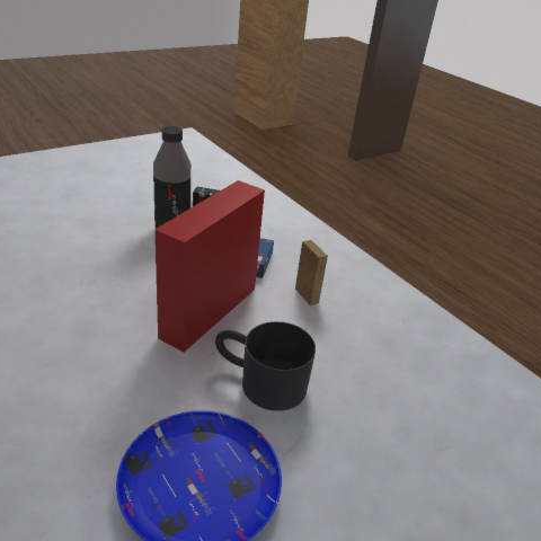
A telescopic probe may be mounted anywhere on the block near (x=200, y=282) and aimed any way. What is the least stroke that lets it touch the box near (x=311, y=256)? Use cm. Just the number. 5.8
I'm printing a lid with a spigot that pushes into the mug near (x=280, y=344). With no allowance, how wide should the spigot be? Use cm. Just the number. 7.5
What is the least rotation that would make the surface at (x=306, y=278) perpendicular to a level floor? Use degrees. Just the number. 0
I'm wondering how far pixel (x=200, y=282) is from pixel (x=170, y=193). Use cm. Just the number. 22.9
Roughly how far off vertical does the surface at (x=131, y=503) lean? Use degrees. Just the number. 64
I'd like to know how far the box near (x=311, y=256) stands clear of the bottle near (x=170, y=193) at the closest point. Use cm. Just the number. 20.3
